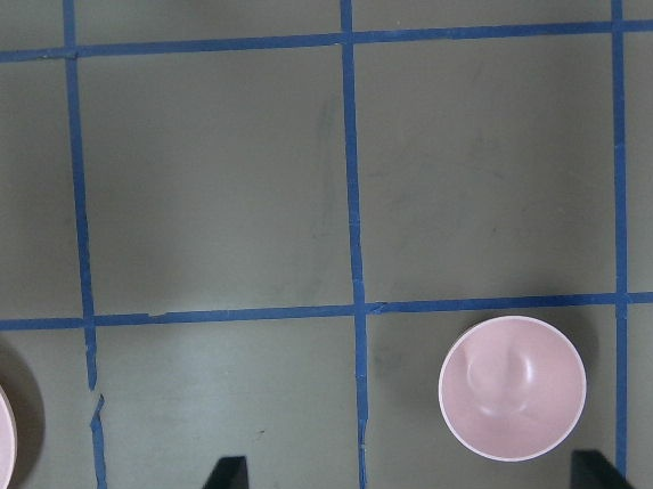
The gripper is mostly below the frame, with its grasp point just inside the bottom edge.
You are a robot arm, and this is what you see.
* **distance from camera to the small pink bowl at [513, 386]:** 48 centimeters
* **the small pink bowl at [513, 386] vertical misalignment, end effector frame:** down by 8 centimeters
